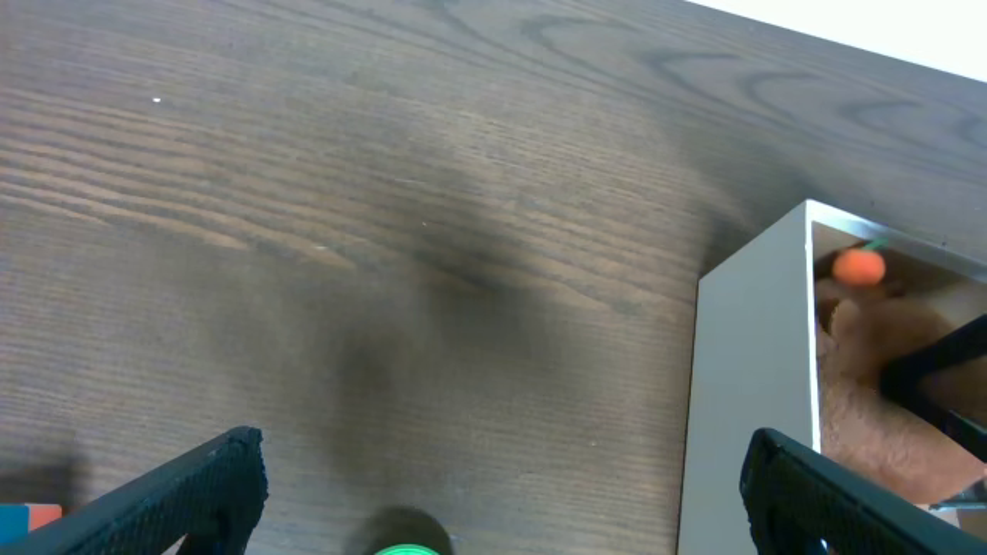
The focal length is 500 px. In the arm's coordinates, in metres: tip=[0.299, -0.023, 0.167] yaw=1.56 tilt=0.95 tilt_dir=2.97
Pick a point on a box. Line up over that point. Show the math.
Box: at (753, 403)
Going straight down, the gripper lands at: (416, 505)
Gap right in the image ≈ 0.154 m
Gap up in the image ≈ 0.045 m
Image right, in the arm's axes = (cos(yaw), sin(yaw)) = (cos(1.56), sin(1.56)) = (0.011, 1.000)
Image up, in the arm's axes = (-sin(yaw), cos(yaw)) = (-1.000, 0.011)
Move = gap right · image right + gap up · image up = 0.154 · (0.011, 1.000) + 0.045 · (-1.000, 0.011) = (-0.043, 0.154) m
Target = tip + move = (0.299, -0.023) + (-0.043, 0.154) = (0.256, 0.131) m
Length of the move = √((-0.043)² + 0.154²) = 0.160 m
Lined up before moving (within 0.02 m)? 0.160 ≥ 0.02, so no
